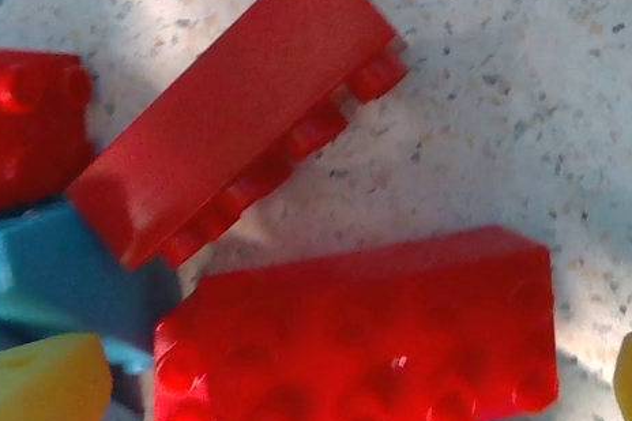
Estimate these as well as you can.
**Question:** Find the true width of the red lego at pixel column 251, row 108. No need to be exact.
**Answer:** Roughly 26 mm.

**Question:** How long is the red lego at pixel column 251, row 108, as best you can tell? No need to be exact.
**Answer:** Roughly 63 mm.

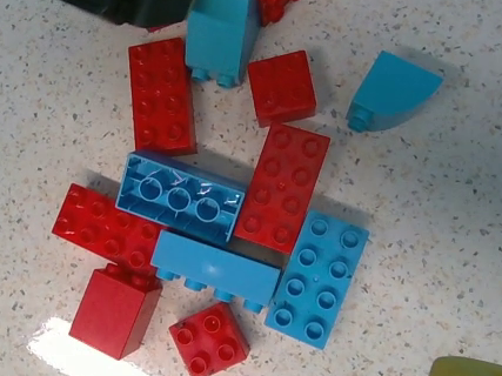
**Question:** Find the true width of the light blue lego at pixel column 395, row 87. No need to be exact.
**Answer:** Roughly 27 mm.

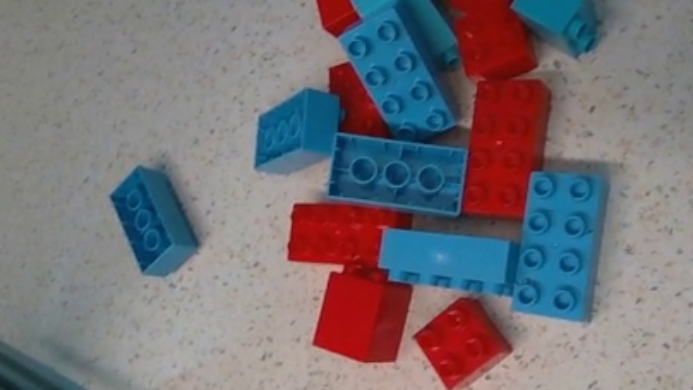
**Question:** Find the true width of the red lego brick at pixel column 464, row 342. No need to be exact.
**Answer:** Roughly 34 mm.

